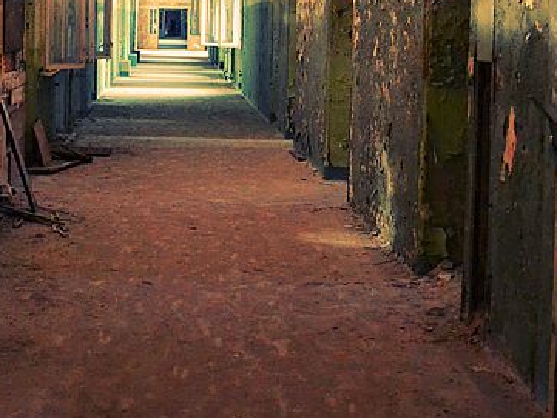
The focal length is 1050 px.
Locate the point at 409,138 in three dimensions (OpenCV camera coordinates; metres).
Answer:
(0.81, -0.45, 6.69)

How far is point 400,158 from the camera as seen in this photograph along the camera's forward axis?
6902 mm

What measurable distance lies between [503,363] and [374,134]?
3194 mm

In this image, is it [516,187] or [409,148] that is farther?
[409,148]

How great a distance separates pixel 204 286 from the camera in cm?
600

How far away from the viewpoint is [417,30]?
646 cm

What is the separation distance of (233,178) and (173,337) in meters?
5.25

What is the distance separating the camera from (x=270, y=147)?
12822mm

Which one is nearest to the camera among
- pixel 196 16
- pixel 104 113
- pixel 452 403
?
pixel 452 403

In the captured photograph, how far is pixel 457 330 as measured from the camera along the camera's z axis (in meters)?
5.31

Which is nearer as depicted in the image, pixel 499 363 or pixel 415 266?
pixel 499 363

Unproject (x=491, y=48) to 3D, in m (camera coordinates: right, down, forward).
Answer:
(0.99, -0.75, 5.02)

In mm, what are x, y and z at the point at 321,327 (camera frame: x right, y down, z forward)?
(203, 577, 5286)

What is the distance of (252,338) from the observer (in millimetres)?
5037

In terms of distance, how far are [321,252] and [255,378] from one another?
8.60 ft

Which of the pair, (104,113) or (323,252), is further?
(104,113)

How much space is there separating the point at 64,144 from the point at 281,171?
8.86ft

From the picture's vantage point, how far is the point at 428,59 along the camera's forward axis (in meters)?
6.17

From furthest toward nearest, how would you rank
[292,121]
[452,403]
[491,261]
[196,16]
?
[196,16], [292,121], [491,261], [452,403]

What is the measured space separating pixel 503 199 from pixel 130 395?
1.91 m

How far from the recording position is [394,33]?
7.09 m

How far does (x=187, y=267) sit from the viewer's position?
6.42m

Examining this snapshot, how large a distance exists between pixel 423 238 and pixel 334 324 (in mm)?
1208
